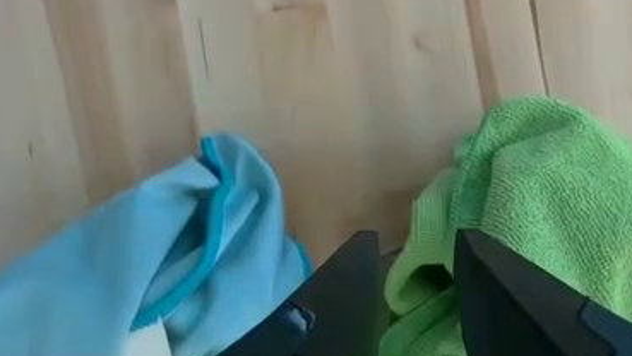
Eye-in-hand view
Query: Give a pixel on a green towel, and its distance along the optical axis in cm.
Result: 586,226, 21.7 cm
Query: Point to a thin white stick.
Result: Not in view
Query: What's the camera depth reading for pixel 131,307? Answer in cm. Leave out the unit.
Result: 23.0
